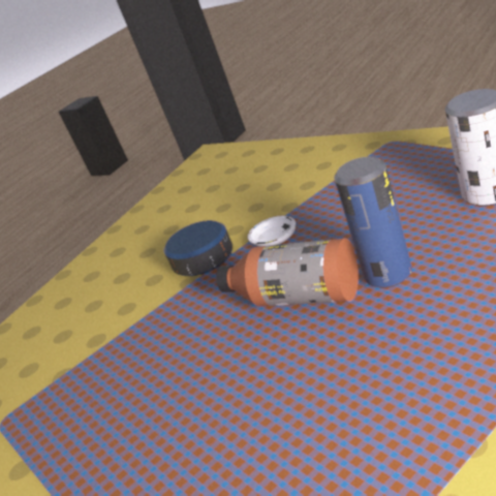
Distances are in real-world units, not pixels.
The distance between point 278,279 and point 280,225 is 20 cm.
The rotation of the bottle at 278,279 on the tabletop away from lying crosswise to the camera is 21 deg.
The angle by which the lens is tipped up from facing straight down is 61 deg.
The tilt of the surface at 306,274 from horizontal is 57 deg.
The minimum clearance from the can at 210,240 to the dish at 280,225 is 2 cm.
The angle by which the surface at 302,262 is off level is 36 deg.
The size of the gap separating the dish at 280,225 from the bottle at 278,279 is 8 cm.
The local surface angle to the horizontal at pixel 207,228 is 0 deg.
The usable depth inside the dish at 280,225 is 1 cm.
